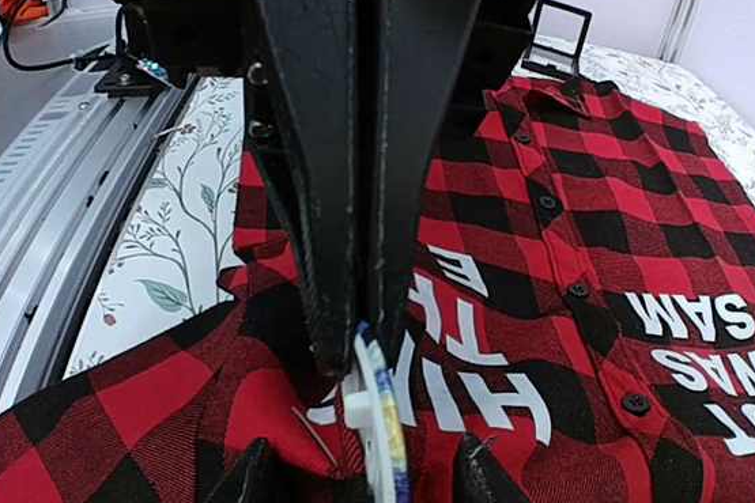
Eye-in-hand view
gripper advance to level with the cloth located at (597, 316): 0.110 meters
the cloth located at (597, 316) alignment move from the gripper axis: right by 0.124 meters / down by 0.050 meters
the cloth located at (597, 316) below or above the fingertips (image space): above
